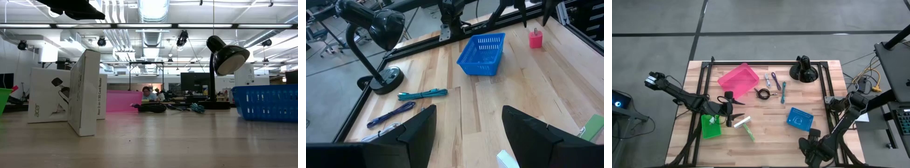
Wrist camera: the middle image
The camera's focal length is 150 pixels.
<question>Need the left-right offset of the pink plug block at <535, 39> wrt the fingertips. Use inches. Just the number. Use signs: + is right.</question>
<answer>+8.6</answer>
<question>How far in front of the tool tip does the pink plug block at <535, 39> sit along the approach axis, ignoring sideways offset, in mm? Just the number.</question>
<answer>361</answer>
